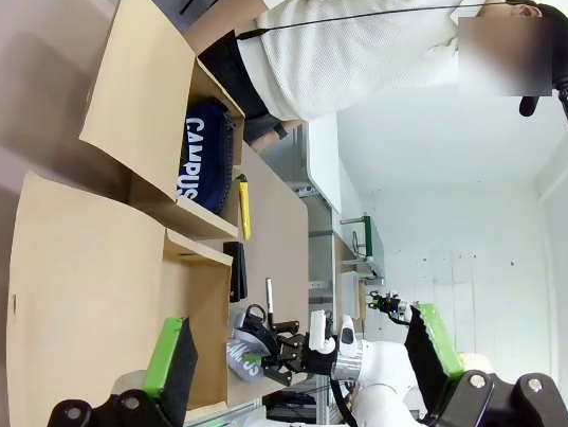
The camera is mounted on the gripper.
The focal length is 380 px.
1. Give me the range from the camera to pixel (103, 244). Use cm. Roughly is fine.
35 cm
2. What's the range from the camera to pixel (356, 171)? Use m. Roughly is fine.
3.62 m
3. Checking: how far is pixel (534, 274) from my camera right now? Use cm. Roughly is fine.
302 cm
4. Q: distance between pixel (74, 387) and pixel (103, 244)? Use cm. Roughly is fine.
14 cm
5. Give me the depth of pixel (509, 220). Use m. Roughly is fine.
3.28 m
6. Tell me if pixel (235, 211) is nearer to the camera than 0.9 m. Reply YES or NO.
YES
